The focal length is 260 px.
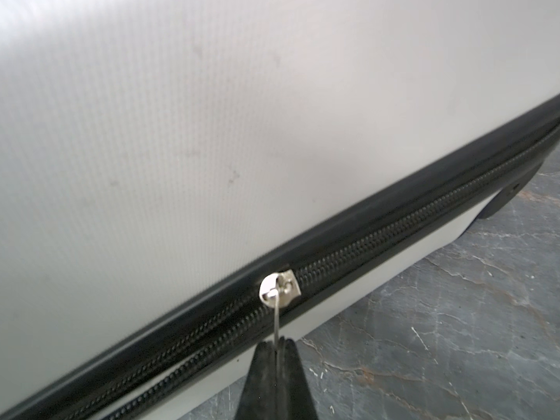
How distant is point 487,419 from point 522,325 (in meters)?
0.065

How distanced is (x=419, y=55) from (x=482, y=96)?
0.035m

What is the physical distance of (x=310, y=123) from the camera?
61 mm

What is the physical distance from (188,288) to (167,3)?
0.231 feet

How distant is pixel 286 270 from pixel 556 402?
19.3cm

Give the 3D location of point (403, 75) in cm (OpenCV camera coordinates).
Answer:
(3.0, -3.1, 6.4)

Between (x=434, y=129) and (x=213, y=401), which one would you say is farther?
(x=213, y=401)

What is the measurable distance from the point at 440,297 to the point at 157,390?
19.4 centimetres

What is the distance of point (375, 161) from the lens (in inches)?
3.10

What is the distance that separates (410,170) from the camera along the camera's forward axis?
9.0 cm

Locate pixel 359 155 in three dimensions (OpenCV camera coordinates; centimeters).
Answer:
(2.3, -1.4, 7.4)

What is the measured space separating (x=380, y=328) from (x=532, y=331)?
98 mm

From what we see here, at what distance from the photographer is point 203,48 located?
4.6cm

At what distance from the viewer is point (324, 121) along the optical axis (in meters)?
0.062

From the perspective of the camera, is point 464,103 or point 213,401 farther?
point 213,401

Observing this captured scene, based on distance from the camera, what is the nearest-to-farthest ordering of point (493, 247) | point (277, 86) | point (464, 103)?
point (277, 86)
point (464, 103)
point (493, 247)

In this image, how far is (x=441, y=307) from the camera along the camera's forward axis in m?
0.195

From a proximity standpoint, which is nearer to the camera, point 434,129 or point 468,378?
point 434,129

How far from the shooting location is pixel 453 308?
0.194m

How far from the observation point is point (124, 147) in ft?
0.163

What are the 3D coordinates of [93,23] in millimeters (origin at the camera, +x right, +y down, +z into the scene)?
(-30, -28, 40)

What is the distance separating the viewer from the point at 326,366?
0.181 metres

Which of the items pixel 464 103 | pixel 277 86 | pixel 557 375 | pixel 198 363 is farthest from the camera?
pixel 557 375
